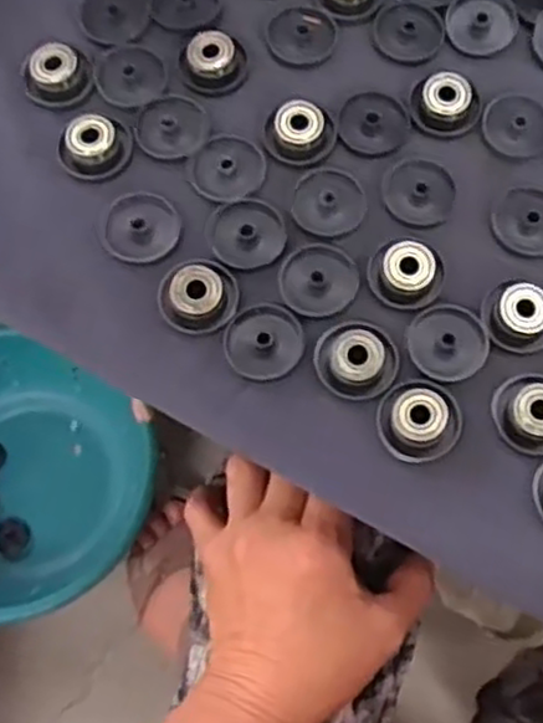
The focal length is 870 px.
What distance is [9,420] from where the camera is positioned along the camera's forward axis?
866 millimetres

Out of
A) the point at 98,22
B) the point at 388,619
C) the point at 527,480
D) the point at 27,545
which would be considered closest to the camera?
the point at 527,480

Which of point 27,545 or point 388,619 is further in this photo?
point 27,545

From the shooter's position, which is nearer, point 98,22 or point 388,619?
point 388,619

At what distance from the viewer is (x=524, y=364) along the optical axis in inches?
14.29

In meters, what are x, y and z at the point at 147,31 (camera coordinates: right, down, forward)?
(-0.059, -0.159, 0.429)

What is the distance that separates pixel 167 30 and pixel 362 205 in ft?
0.434

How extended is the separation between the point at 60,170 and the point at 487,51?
0.209 meters

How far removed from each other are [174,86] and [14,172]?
0.085m

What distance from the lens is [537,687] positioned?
0.430 metres

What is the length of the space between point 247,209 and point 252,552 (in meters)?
0.153

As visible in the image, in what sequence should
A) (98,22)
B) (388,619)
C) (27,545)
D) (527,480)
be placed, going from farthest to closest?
(27,545) > (98,22) > (388,619) > (527,480)

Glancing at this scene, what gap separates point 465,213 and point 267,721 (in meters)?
0.238

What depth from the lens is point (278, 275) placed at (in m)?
0.378

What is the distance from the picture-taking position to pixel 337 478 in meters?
0.358

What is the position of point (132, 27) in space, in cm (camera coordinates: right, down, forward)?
(-6.7, -16.1, 43.0)

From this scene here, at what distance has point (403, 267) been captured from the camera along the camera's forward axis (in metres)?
0.371

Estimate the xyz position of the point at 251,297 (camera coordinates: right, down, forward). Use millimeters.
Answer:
(-8, -27, 375)

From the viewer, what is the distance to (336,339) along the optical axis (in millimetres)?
367

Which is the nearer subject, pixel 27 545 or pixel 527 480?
pixel 527 480

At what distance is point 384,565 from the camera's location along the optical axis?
40.5 centimetres

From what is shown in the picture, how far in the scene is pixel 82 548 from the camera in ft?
2.693

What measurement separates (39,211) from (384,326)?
6.41 inches
